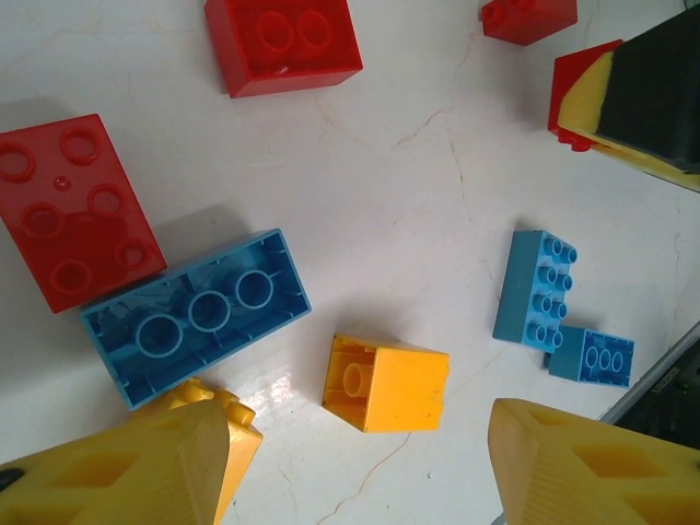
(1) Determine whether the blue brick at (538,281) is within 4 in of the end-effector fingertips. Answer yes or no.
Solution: no
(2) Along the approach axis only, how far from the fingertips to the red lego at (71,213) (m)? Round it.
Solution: around 0.04 m
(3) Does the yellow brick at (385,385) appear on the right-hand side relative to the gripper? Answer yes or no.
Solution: yes
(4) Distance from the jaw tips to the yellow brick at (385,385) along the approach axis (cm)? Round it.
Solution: around 6 cm
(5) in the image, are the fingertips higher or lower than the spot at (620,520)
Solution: higher
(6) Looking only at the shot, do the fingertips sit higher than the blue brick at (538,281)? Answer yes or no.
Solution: no
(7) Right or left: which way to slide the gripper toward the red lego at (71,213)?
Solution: left
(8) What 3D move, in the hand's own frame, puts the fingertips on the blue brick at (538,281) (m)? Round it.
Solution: right by 0.10 m, down by 0.04 m and forward by 0.14 m
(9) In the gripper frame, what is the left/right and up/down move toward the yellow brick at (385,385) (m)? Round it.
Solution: right by 0.01 m and down by 0.04 m
